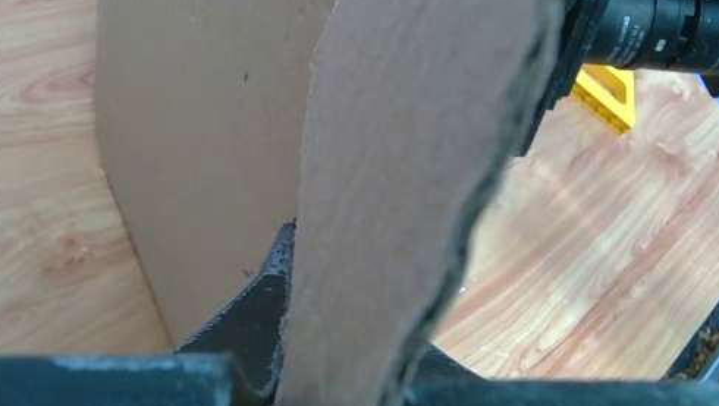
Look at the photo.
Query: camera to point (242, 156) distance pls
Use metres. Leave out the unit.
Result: 0.174
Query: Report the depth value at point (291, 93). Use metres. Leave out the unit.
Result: 0.141
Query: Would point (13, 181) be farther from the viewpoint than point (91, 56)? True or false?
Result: false
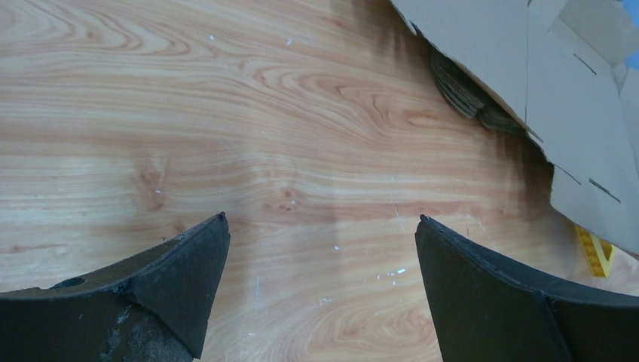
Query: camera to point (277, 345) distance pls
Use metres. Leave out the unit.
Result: 0.219
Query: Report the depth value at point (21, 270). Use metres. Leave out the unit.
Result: 0.161
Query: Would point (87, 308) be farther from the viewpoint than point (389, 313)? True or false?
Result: false
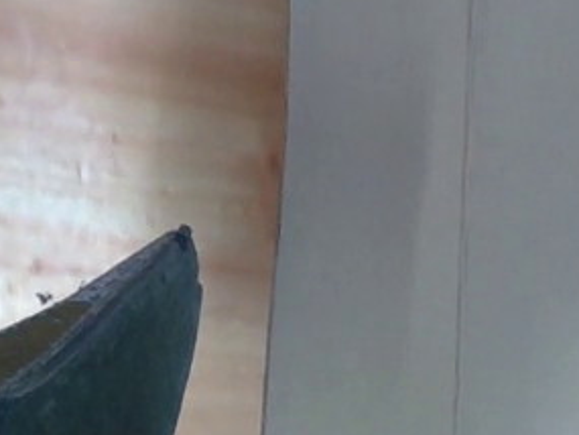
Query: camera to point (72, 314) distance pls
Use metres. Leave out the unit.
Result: 0.110
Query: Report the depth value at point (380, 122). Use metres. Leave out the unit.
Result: 0.235
